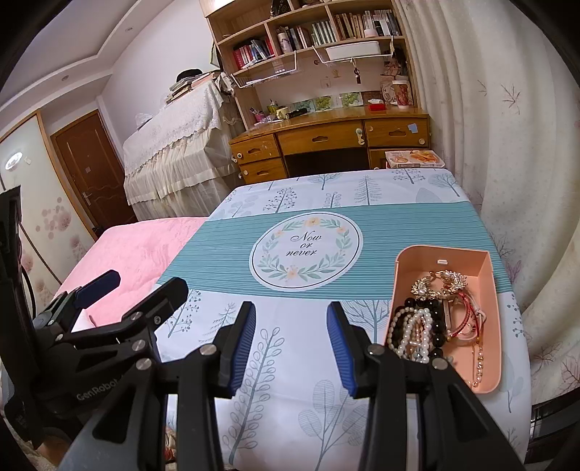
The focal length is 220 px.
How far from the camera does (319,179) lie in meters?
0.582

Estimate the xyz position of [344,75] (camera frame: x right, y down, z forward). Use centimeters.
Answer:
(37.2, -122.0, 117.1)

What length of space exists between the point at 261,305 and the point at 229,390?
0.256 meters

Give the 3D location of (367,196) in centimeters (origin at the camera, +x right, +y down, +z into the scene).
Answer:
(16.7, -11.7, 45.9)

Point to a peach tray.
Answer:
[488, 375]

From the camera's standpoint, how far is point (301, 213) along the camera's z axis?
1.562 ft

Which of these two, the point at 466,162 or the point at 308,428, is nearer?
the point at 308,428

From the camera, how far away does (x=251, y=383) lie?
0.225 m

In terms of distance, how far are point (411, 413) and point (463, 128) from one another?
81.9 centimetres

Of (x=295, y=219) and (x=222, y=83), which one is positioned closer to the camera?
(x=295, y=219)

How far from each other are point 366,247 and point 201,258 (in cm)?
34.1

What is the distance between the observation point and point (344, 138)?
1.037 meters

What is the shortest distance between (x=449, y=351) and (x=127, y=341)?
0.925 feet

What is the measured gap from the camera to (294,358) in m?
0.239

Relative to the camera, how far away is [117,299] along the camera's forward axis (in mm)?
670

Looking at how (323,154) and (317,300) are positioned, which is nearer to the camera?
(317,300)

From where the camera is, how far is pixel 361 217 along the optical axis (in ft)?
1.335

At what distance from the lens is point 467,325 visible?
0.624 feet
